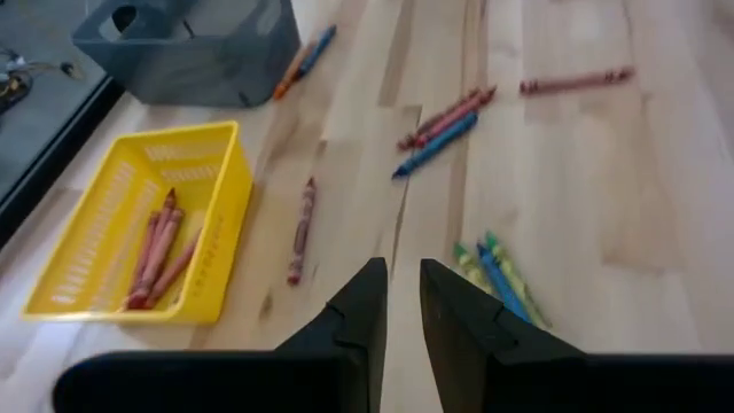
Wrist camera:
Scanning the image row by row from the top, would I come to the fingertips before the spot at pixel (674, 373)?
yes

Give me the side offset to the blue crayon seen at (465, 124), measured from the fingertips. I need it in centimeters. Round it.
right 7 cm

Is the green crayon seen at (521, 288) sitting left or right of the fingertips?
right

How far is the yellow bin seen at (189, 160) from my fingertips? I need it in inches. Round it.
10 in

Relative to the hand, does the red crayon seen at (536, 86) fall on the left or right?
right

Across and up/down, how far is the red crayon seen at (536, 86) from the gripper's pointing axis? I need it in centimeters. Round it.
right 13 cm, up 5 cm

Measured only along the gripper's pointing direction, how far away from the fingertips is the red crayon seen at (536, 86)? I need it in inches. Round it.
10 in

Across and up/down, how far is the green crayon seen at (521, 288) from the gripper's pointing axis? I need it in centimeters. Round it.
right 8 cm, down 7 cm

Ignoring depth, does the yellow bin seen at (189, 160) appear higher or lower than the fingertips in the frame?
higher

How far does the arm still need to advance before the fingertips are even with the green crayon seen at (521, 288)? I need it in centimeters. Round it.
10 cm

